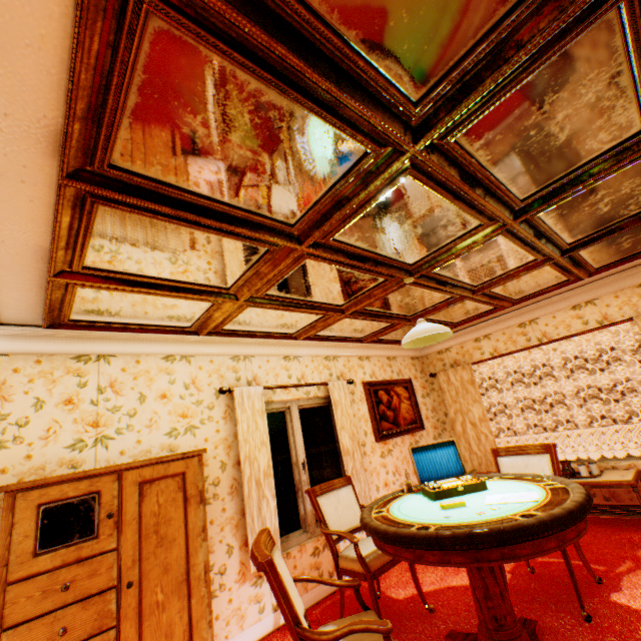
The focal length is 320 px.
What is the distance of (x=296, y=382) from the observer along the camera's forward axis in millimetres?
4656

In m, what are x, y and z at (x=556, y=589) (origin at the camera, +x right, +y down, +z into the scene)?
(2.27, 2.58, 3.08)

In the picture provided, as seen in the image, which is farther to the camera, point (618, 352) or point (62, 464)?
point (618, 352)

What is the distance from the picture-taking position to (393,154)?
1.72m

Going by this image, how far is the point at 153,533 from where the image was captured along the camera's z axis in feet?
8.01

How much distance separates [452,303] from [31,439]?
4703 mm

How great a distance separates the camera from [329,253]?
2.52 meters

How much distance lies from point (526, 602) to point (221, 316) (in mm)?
3968

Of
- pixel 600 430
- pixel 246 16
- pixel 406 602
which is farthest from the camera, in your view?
pixel 600 430

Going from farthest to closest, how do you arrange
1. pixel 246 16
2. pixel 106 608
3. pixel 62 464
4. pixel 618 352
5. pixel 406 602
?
pixel 618 352, pixel 406 602, pixel 62 464, pixel 106 608, pixel 246 16

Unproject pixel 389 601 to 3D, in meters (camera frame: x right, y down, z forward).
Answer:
(0.74, 3.01, 3.44)

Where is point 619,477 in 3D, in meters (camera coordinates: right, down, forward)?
(3.85, 2.02, 4.12)

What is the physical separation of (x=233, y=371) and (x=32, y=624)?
2544 millimetres

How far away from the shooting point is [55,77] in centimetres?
115

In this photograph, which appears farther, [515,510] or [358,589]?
[358,589]

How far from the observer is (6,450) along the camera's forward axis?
258 centimetres

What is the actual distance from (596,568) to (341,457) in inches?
117

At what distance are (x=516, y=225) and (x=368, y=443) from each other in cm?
378

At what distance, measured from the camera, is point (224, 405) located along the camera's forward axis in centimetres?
385

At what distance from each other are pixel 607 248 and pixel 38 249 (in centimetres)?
531

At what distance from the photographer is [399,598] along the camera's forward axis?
3.47 m

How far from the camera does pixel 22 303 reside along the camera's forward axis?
2520 millimetres

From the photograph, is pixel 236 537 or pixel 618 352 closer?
pixel 236 537
